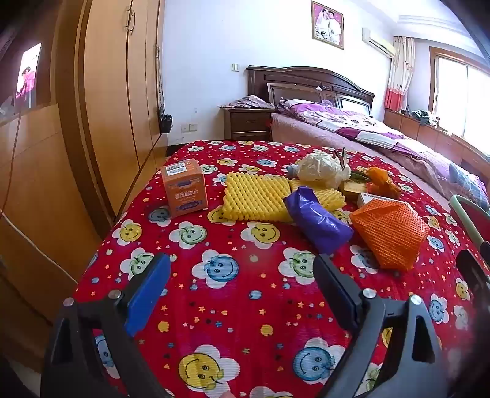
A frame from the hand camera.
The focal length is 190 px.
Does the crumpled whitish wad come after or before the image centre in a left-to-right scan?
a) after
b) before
a) after
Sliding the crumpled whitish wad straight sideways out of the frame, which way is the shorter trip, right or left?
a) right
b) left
a) right
